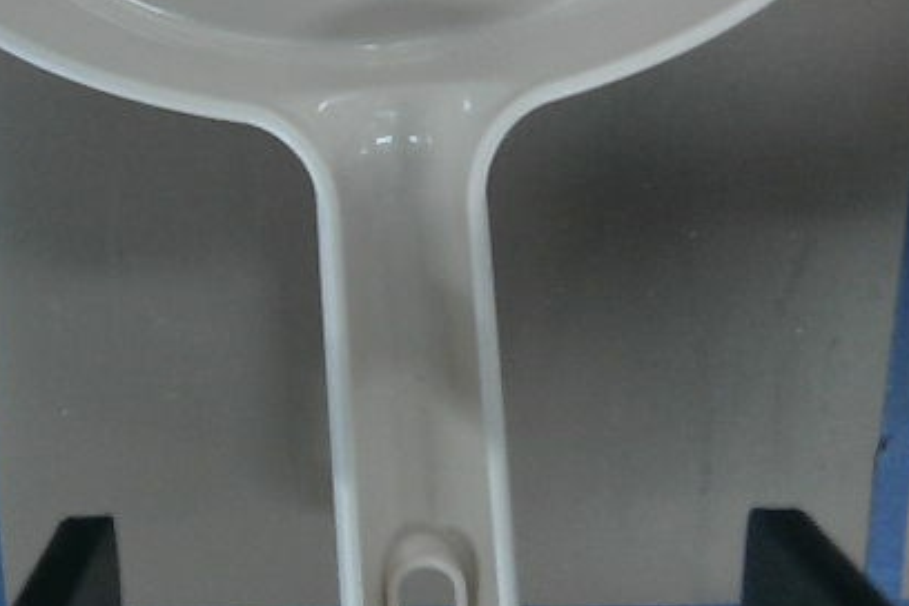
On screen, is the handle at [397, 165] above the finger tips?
yes

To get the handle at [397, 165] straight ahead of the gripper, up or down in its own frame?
up

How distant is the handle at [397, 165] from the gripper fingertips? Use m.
approx 0.065 m

